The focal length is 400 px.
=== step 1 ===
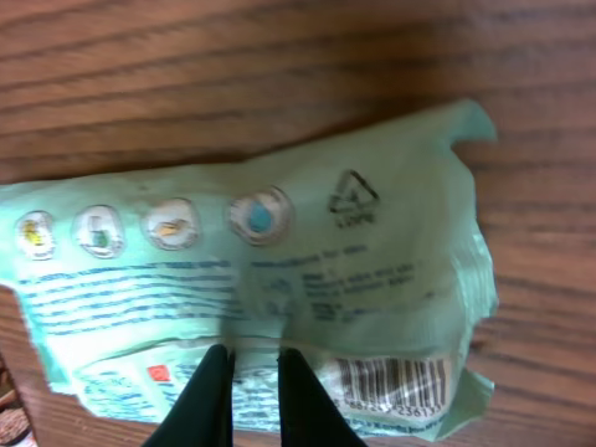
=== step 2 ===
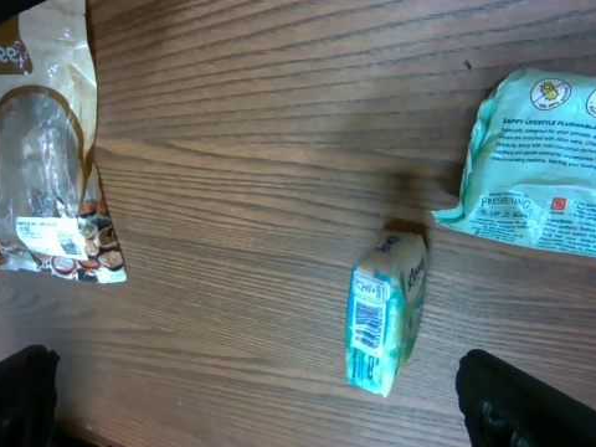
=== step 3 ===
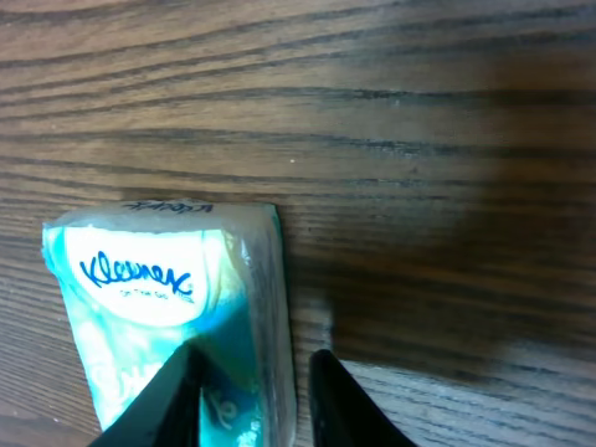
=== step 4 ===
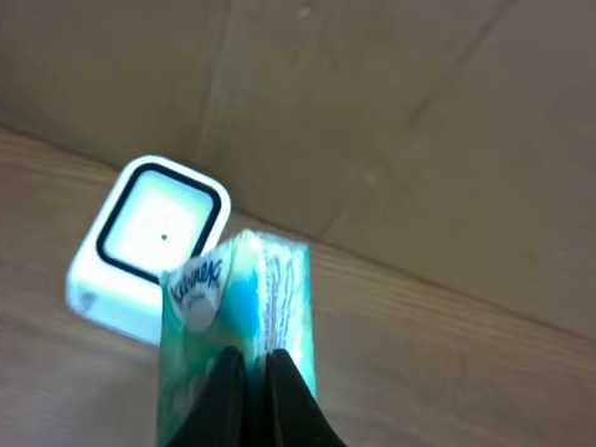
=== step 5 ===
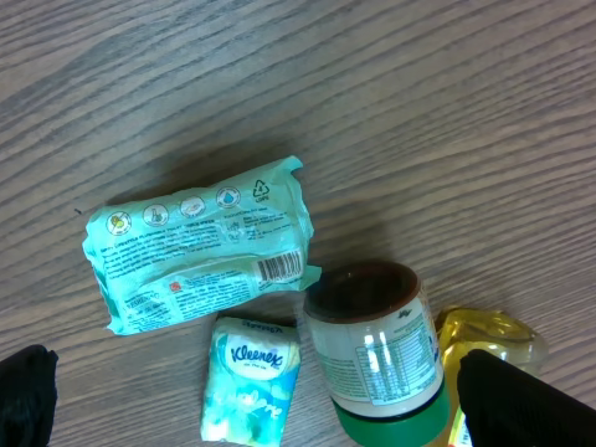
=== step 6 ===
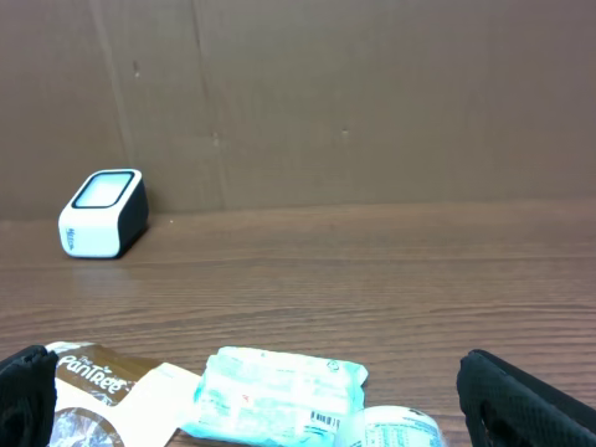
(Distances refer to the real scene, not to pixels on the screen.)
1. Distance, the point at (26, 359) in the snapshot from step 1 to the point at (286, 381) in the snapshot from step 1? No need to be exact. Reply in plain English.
Roughly 0.13 m in a straight line.
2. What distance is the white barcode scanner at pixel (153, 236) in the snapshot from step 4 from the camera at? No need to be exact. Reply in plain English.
It's about 0.29 m away.
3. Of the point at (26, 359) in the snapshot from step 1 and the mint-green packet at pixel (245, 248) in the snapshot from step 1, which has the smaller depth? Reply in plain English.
The mint-green packet at pixel (245, 248) in the snapshot from step 1 is closer.
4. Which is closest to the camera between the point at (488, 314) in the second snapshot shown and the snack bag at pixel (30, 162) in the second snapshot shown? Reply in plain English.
That's the point at (488, 314) in the second snapshot shown.
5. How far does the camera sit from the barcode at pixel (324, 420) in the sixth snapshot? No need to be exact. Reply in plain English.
Approximately 0.27 m.
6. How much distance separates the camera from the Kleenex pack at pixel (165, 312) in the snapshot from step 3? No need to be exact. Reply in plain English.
About 0.09 m.
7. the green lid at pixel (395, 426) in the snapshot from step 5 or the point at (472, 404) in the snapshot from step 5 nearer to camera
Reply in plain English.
Looks like the point at (472, 404) in the snapshot from step 5.
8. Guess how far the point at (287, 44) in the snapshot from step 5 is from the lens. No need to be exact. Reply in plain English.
Roughly 0.22 m from the viewpoint.
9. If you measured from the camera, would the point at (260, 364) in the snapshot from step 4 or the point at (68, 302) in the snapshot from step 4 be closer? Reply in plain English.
The point at (260, 364) in the snapshot from step 4, I think.
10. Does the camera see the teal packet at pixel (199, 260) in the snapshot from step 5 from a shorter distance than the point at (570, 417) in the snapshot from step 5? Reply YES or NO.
NO
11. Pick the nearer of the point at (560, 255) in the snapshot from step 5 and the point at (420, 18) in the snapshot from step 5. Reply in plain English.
The point at (420, 18) in the snapshot from step 5 is nearer the lens.
